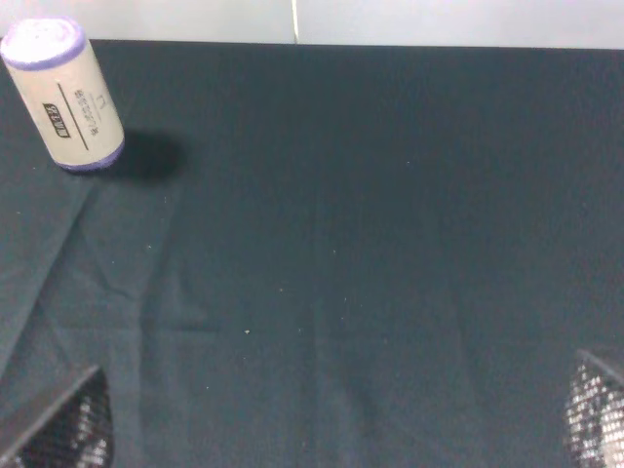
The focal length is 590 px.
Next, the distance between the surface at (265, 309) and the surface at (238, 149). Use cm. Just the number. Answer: 17.8
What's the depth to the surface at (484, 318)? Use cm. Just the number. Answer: 42.3
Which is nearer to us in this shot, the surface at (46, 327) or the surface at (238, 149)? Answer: surface at (46, 327)
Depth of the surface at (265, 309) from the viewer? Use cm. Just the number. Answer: 43.0
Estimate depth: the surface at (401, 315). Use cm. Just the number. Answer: 42.5
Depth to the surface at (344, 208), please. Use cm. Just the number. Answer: 49.4
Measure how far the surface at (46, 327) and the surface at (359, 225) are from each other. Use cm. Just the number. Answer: 24.5
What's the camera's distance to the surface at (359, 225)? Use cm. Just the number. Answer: 48.1
